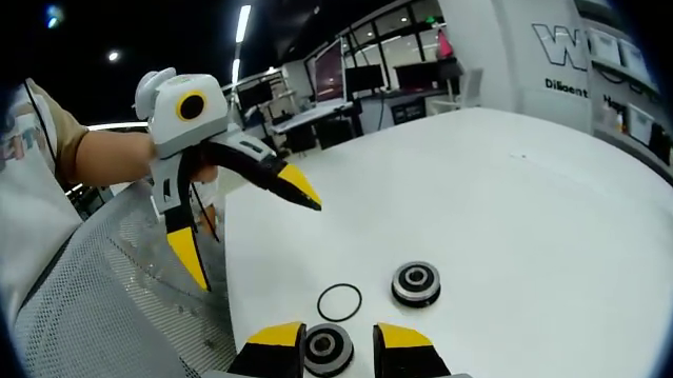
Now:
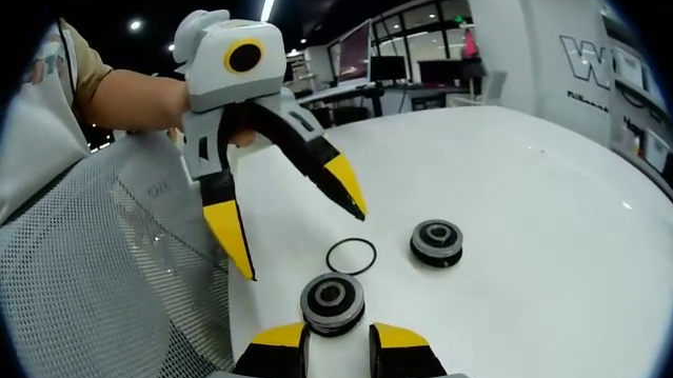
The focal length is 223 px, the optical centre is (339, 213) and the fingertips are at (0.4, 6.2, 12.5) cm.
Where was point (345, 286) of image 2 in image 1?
[335, 337]
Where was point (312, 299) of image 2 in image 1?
[307, 349]
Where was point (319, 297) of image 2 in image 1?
[313, 347]
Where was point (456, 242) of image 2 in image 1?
[434, 283]
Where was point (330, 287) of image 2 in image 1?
[321, 339]
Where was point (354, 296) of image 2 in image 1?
[342, 345]
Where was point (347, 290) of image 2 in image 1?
[336, 340]
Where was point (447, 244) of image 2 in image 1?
[425, 287]
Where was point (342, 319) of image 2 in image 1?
[334, 366]
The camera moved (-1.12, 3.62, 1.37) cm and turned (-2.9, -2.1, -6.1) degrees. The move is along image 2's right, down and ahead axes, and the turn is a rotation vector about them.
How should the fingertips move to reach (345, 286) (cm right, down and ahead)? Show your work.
Same point in image 1: (335, 337)
Lens distortion: too large to triangulate
Depth by eye ~ 13.9 cm
Right of the camera ~ 0.4 cm
Down from the camera ~ 4.8 cm
Offset = (right, down, depth) - fingertips = (0.4, 4.8, 13.9) - (0.4, 6.2, 12.5) = (0.0, -1.4, 1.4) cm
Between the fingers? maybe
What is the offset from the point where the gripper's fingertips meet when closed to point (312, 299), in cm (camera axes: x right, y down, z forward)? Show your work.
Same point in image 1: (307, 349)
Lens distortion: too large to triangulate
Depth by eye ~ 13.4 cm
Right of the camera ~ -1.8 cm
Down from the camera ~ 5.5 cm
Offset = (right, down, depth) - fingertips = (-1.8, 5.5, 13.4) - (0.4, 6.2, 12.5) = (-2.2, -0.7, 0.9) cm
Between the fingers? maybe
